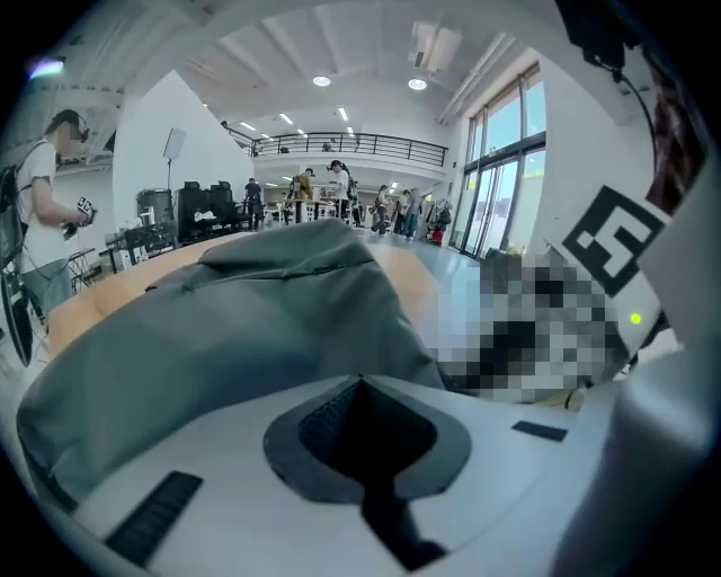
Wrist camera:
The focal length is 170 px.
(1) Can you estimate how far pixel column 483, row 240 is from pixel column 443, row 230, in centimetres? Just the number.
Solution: 172.3
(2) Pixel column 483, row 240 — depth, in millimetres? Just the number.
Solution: 3322
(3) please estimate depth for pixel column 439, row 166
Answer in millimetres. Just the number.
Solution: 4889
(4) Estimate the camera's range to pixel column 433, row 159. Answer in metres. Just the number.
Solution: 4.811
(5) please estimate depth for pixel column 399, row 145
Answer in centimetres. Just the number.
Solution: 474.1
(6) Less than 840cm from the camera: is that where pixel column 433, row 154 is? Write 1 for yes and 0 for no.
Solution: 1
